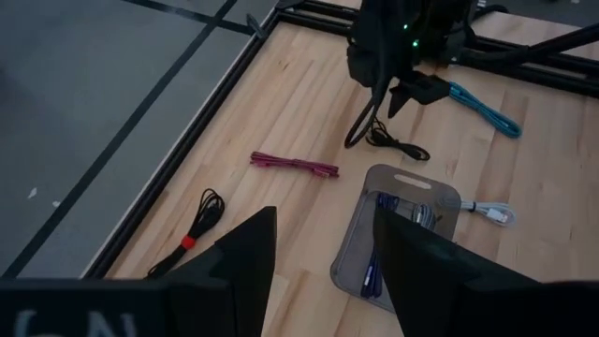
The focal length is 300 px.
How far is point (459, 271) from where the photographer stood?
0.063 m

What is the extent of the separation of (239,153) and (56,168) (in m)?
1.783

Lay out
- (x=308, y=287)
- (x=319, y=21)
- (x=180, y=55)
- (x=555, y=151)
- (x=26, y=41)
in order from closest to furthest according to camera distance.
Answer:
(x=308, y=287) < (x=555, y=151) < (x=319, y=21) < (x=180, y=55) < (x=26, y=41)

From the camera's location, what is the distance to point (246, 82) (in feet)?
2.238

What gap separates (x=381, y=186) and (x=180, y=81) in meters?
1.839

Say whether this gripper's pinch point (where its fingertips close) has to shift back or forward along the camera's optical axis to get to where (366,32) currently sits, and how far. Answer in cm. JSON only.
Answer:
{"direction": "forward", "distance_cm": 26.8}

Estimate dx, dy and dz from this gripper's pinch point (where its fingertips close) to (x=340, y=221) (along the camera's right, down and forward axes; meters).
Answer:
(0.056, 0.066, 0.411)

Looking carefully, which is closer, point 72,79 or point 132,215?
point 132,215

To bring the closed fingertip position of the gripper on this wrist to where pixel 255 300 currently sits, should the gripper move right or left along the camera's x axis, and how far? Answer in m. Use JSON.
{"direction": "left", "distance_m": 0.022}

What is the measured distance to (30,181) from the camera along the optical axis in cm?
176.4

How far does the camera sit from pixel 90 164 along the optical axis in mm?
1774

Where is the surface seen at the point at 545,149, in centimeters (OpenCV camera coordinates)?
(44.1, -4.1, 54.3)

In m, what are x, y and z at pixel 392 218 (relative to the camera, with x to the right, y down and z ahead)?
(0.028, 0.014, 0.094)

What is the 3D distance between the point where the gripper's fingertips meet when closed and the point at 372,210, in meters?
0.430

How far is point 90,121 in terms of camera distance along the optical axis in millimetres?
1921

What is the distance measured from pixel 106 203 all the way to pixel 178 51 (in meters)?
1.139

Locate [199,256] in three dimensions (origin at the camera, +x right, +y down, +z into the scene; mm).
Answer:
(-23, 19, 69)

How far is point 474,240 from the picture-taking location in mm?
485

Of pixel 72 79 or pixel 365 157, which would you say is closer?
pixel 365 157

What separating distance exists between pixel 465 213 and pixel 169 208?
0.524 meters

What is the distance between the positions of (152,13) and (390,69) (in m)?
2.541

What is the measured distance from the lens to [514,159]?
1.773 ft

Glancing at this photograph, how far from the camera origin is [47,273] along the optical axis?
4.929ft

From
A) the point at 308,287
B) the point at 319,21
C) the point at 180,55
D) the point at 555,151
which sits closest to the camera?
the point at 308,287

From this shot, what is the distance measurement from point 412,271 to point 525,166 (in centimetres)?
58.7

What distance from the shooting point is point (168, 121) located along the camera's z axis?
1.859 m

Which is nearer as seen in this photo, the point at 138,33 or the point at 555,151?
the point at 555,151
